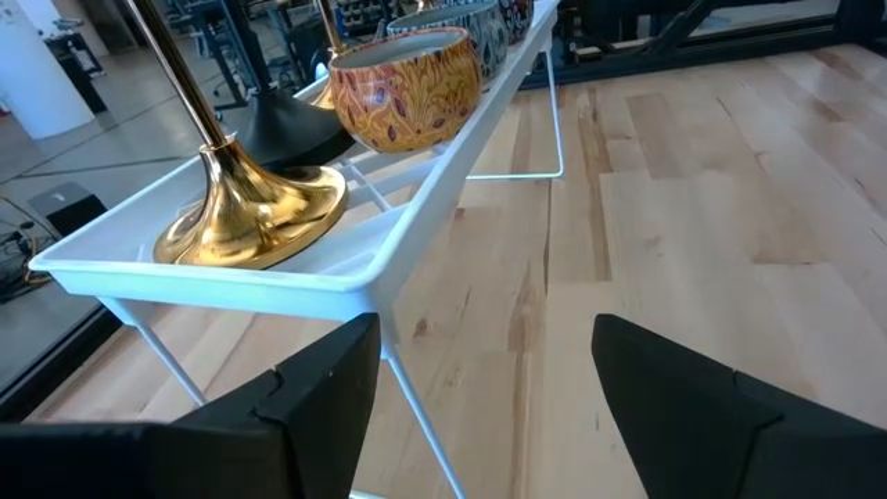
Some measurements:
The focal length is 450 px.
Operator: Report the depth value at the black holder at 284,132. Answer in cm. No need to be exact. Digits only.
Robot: 19
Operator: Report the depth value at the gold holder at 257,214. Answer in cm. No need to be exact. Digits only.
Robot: 14
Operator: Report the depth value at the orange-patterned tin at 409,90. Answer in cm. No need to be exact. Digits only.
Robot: 17
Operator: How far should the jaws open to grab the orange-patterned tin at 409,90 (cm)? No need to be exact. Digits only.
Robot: 6
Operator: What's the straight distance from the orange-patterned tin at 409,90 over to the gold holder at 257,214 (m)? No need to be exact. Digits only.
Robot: 0.07
